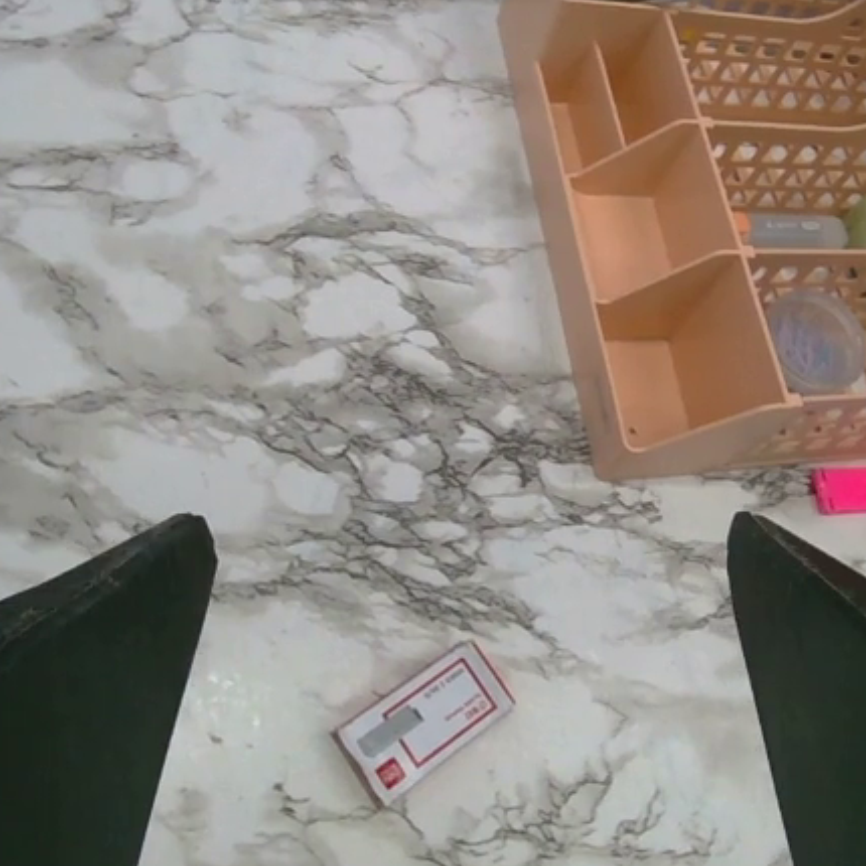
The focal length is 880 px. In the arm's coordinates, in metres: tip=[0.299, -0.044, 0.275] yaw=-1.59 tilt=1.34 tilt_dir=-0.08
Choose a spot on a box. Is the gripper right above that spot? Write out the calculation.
Box: at (397, 740)
Going straight down, the gripper lands at: (331, 726)
Error right in the picture ≈ 0.027 m
Error up in the picture ≈ -0.006 m
Picture right, in the arm's axes = (cos(yaw), sin(yaw)) = (cos(-1.59), sin(-1.59)) = (-0.019, -1.000)
Picture up, in the arm's axes = (-sin(yaw), cos(yaw)) = (1.000, -0.019)
Move = error right · picture right + error up · picture up = 0.027 · (-0.019, -1.000) + (-0.006) · (1.000, -0.019) = (-0.007, -0.027) m
Target = tip + move = (0.299, -0.044) + (-0.007, -0.027) = (0.292, -0.071) m
Length of the move = √((-0.007)² + (-0.027)²) = 0.028 m
Lined up (within 0.02 m)? 0.028 ≥ 0.02, so no
